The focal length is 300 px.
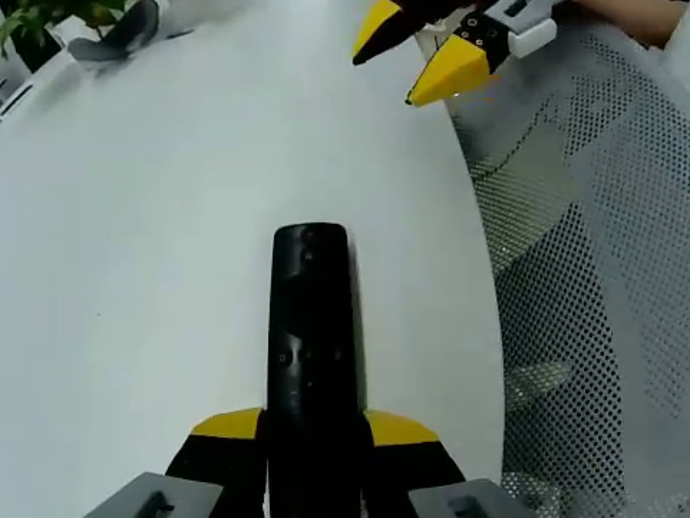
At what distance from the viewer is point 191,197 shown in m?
0.177

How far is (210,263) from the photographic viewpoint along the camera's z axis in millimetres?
156

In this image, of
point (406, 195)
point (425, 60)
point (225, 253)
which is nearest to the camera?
point (225, 253)

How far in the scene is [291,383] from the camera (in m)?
0.108

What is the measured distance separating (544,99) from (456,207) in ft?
0.334

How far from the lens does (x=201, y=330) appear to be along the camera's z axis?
139 millimetres

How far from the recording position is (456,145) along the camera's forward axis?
0.213m

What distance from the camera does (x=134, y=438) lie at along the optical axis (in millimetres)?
107

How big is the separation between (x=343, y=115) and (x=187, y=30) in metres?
0.396

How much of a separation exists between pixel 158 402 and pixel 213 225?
10.5 cm

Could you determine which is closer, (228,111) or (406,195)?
(406,195)

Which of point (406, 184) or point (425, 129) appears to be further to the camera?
point (425, 129)

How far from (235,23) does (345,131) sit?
0.352 meters

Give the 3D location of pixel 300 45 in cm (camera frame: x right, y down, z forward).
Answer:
(-4.7, -25.5, 29.4)

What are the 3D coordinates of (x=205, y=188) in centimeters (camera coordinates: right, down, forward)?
(-9.1, -4.7, 18.1)

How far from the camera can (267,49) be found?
0.288 m

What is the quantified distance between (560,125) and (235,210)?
211 mm

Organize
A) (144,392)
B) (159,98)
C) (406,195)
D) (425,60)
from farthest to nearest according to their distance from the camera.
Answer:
1. (425,60)
2. (159,98)
3. (406,195)
4. (144,392)

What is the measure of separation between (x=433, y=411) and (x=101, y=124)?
387 millimetres

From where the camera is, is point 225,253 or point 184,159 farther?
point 184,159

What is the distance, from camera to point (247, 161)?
19.3 cm

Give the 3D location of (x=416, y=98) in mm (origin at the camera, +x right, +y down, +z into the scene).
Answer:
(38, -81, 136)

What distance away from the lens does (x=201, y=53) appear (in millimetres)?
290
